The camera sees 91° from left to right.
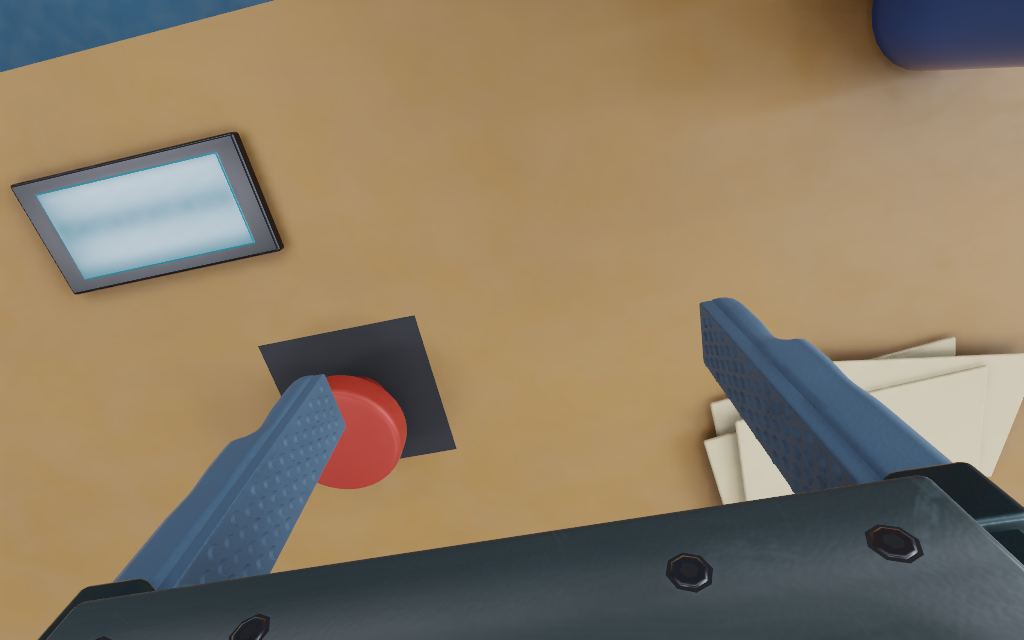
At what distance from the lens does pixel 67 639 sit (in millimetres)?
64

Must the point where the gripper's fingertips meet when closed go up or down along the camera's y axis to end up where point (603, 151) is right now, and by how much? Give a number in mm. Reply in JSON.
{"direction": "up", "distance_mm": 111}

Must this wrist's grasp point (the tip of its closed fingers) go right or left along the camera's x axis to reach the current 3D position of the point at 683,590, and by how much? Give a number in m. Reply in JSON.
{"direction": "right", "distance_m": 0.018}

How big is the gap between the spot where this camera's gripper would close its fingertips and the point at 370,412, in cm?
17.9

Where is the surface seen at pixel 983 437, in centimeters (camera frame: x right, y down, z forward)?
(32.5, 8.1, 35.1)

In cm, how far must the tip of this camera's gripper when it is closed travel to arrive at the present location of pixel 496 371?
19.9

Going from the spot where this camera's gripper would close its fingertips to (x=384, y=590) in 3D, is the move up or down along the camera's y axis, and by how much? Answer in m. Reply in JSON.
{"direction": "down", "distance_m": 0.018}

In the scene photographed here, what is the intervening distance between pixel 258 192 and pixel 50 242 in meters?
0.134

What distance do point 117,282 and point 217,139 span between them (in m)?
0.118

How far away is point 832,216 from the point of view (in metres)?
0.305

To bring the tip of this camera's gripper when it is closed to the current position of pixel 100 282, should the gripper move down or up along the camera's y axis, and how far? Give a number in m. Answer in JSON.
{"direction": "up", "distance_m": 0.038}

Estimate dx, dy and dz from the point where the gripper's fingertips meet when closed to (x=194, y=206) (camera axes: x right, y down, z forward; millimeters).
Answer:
(-186, -81, 145)

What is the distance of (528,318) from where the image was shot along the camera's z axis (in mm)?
333

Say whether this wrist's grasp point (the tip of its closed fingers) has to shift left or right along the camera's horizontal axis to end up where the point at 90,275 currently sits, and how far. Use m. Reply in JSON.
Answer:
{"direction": "left", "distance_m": 0.261}

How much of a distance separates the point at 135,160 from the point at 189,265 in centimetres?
6.4

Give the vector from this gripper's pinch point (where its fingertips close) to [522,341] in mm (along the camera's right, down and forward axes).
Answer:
(7, 0, 188)

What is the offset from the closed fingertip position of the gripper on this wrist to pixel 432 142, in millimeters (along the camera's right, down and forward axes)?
(-45, -115, 138)

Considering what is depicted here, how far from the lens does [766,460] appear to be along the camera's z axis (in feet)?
1.169

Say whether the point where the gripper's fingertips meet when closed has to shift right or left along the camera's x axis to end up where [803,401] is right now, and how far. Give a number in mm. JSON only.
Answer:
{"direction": "right", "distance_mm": 54}

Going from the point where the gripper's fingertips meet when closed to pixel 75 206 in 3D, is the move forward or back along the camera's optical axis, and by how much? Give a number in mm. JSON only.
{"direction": "forward", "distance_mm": 146}
